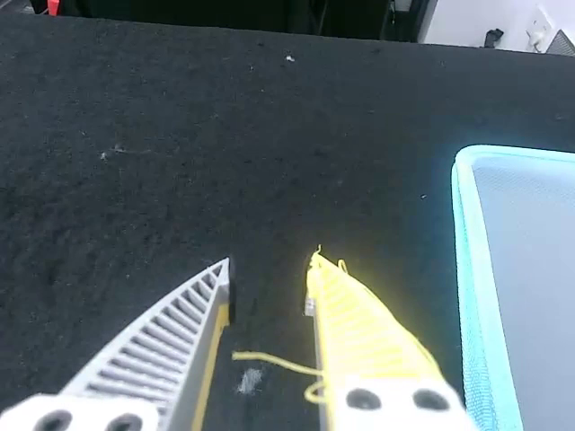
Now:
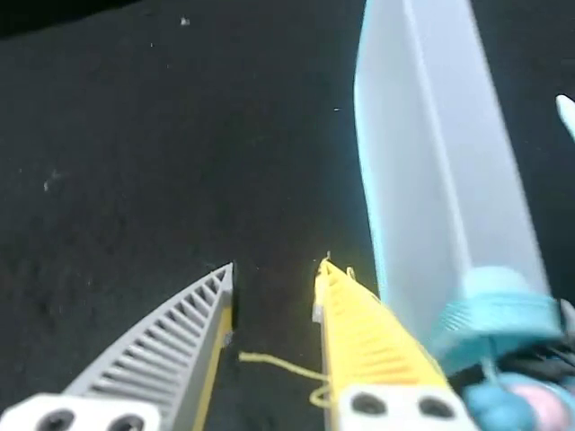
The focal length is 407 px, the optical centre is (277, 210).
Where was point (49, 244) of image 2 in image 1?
[81, 212]
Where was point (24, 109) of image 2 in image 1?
[109, 81]
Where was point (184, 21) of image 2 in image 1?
[289, 58]
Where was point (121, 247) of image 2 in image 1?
[155, 241]
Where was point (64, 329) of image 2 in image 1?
[59, 306]
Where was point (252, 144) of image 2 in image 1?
[326, 187]
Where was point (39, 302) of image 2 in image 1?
[44, 267]
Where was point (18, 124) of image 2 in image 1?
[97, 92]
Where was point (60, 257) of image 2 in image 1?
[87, 229]
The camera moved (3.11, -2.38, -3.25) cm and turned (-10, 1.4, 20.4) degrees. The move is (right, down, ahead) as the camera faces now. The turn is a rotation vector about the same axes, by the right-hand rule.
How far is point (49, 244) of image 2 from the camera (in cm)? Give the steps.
Same point in image 1: (81, 212)
Lens distortion: small
With the camera's turn undone = (81, 212) rotated by (10, -1.4, -20.4) degrees = (70, 213)
Disparity in y = 213 − 244 = -31 px
Pixels from centre = 213 − 210 = 3 px
Depth = (focal length × move down − pixels from centre × move ahead) ÷ disparity = (407 × (-2.38) − 3 × (-3.25)) ÷ (-31) = (-968.66 − (-9.75)) ÷ (-31) = -958.91 ÷ (-31) = 30.9 cm
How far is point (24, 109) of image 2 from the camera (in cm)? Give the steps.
Same point in image 1: (109, 81)
Lens distortion: small
With the camera's turn undone = (109, 81) rotated by (10, -1.4, -20.4) degrees = (37, 73)
Disparity in y = 73 − 109 = -36 px
Pixels from centre = 73 − 210 = -137 px
Depth = (focal length × move down − pixels from centre × move ahead) ÷ disparity = (407 × (-2.38) − (-137) × (-3.25)) ÷ (-36) = (-968.66 − 445.25) ÷ (-36) = -1413.91 ÷ (-36) = 39.3 cm
